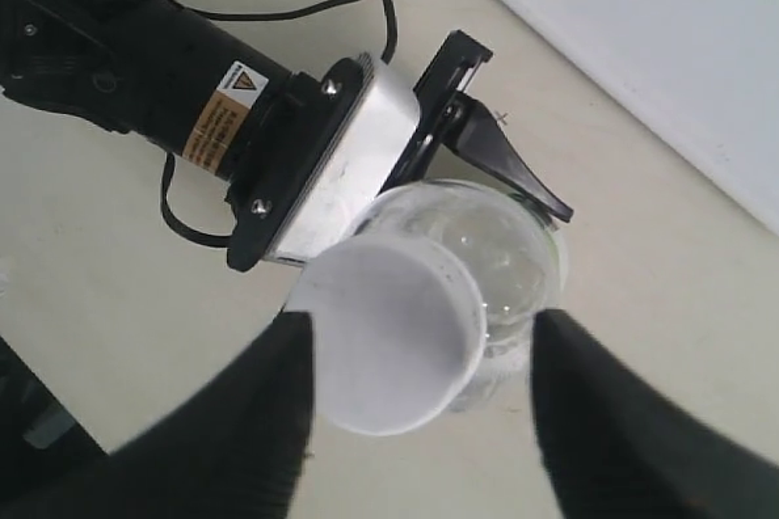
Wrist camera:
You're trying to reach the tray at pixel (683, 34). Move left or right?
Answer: Right
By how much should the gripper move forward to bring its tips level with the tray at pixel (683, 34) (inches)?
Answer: 9.3 inches
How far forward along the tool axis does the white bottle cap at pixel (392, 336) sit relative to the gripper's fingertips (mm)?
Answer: 5 millimeters
